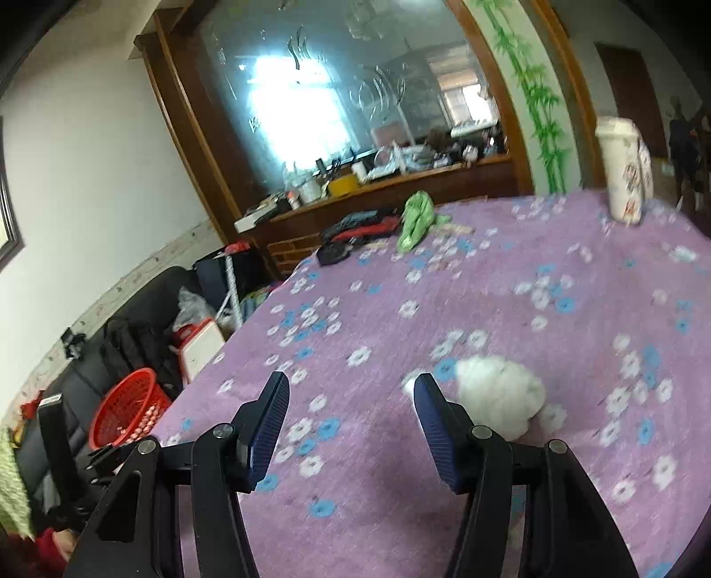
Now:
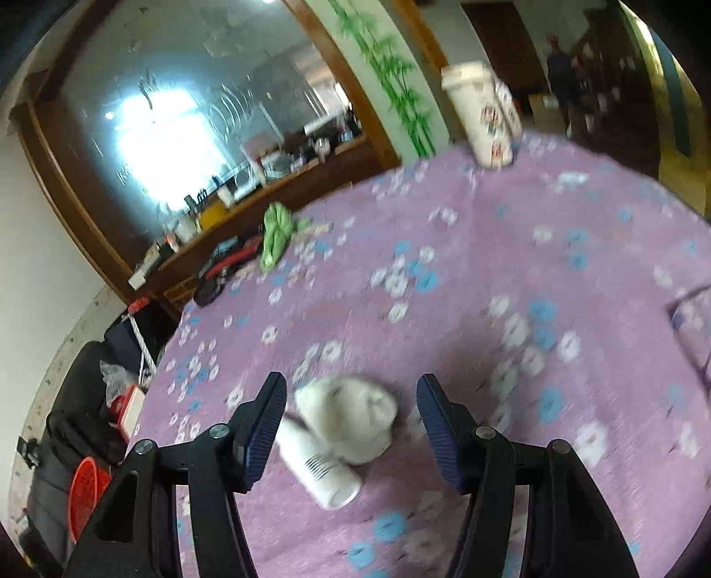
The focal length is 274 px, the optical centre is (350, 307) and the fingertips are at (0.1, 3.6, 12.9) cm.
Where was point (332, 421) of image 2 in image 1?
[495, 394]
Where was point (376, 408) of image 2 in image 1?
[531, 395]
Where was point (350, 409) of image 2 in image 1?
[512, 389]
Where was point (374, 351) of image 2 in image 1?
[516, 351]
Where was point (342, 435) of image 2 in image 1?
[502, 409]
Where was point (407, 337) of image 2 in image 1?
[547, 346]
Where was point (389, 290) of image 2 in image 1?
[534, 302]
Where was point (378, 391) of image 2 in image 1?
[538, 381]
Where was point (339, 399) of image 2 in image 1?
[503, 378]
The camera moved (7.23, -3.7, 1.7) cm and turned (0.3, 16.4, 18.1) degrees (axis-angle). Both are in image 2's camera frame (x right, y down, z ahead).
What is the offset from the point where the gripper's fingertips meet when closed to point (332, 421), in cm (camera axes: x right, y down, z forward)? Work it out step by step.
In image 1: (495, 394)
Lens distortion: too large to triangulate
Estimated depth ≈ 15.9 cm
Right of the camera ≈ -1.1 cm
Down from the camera ≈ 7.1 cm
Offset = (right, down, depth) - fingertips = (-1.1, 7.1, 15.9) - (0.1, 3.6, 12.9) = (-1.2, 3.5, 3.0) cm
Is that point where the fingertips would close? no
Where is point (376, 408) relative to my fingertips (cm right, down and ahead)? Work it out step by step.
In image 1: (531, 395)
Lens distortion: too large to triangulate
Estimated depth ≈ 15.8 cm
Right of the camera ≈ 1.6 cm
Down from the camera ≈ 6.2 cm
Offset = (right, down, depth) - fingertips = (1.6, 6.2, 15.8) - (0.1, 3.6, 12.9) = (1.5, 2.6, 2.9) cm
Is that point where the fingertips would close? no
